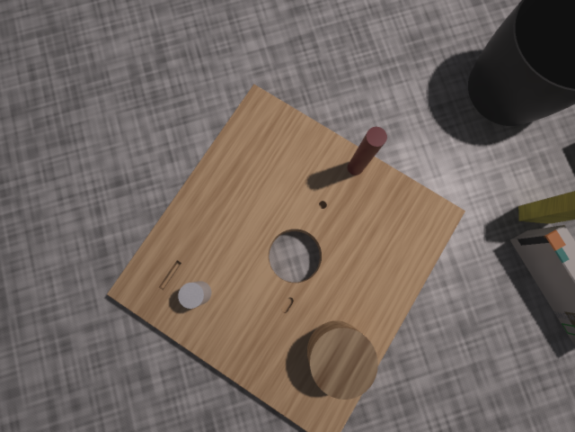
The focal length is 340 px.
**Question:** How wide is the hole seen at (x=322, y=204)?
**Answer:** 0.3 inches

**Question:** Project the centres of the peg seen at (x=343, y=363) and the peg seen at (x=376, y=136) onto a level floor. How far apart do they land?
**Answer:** 5.9 inches

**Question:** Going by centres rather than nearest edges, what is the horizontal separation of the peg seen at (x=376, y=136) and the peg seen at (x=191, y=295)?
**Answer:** 6.4 inches

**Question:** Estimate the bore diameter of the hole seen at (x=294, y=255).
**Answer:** 1.7 inches

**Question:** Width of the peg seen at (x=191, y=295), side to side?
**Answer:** 0.7 inches

